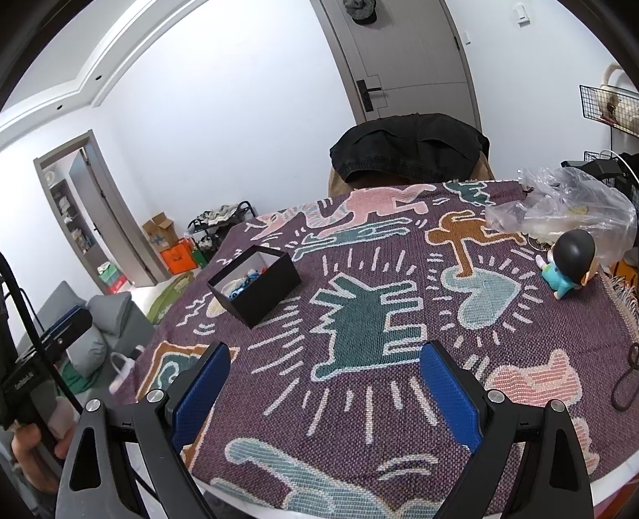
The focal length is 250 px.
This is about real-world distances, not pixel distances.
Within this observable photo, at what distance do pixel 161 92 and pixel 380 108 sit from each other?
6.062ft

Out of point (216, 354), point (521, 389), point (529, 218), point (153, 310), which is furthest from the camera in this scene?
point (153, 310)

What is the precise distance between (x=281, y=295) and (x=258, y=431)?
0.694 ft

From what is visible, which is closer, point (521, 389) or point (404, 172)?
point (521, 389)

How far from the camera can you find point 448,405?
73mm

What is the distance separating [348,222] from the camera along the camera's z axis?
53.0cm

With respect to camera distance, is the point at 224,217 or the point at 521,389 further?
the point at 224,217

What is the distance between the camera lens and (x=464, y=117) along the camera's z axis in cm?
133.0

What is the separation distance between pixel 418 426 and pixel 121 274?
4057mm

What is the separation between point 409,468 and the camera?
143 mm

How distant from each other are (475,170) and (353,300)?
55.3 cm

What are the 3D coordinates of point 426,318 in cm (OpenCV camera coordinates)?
(12.5, 6.8, 27.0)

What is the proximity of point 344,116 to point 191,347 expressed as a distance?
1.68m

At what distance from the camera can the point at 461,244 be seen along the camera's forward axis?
35.4 centimetres

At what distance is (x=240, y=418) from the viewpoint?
0.761 feet

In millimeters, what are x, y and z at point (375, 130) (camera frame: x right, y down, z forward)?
(172, -409, 702)

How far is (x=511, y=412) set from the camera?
0.05 metres

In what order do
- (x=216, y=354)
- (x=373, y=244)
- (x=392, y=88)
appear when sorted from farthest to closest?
(x=392, y=88), (x=373, y=244), (x=216, y=354)

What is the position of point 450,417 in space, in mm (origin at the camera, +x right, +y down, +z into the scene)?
(48, 57, 69)

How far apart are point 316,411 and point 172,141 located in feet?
7.87

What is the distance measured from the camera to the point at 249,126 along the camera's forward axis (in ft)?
5.49

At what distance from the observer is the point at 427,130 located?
2.076 feet

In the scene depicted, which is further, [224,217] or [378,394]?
[224,217]
